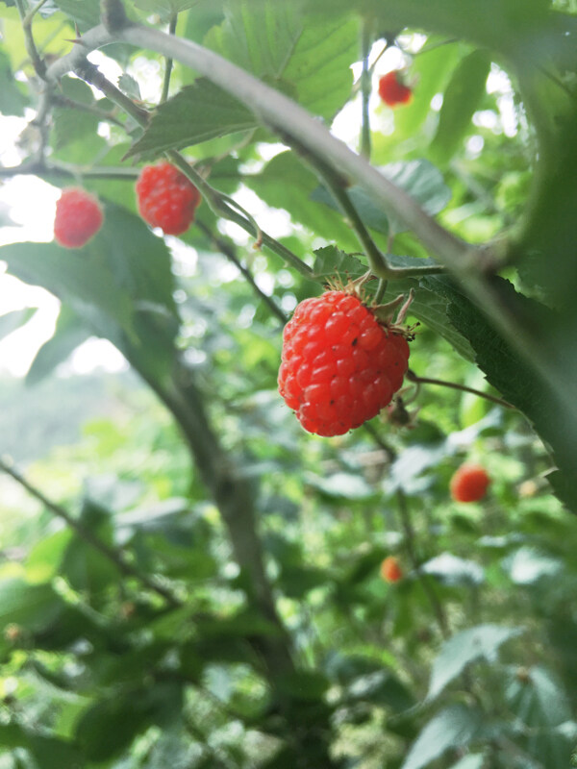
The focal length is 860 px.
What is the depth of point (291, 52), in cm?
12.1
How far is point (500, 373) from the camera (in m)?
0.094
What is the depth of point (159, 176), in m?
0.142
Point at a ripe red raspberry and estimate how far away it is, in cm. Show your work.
Pixel: (339, 364)
Edge pixels: (336, 434), (341, 291)
Span in the image = √((341 - 336)² + (434 - 291)²) = 143 px
Physical span ≈ 1.8 cm
Distance from the camera = focal length · physical span / span in the image = 860 · 1.8 / 143 = 10.8 cm
